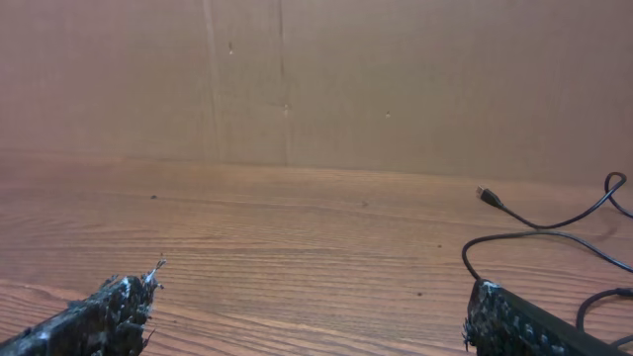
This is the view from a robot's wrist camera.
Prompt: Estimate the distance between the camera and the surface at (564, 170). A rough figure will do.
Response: 57 centimeters.

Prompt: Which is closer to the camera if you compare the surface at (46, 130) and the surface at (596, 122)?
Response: The surface at (596, 122).

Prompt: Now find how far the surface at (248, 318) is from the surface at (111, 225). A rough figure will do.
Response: 29 centimeters.

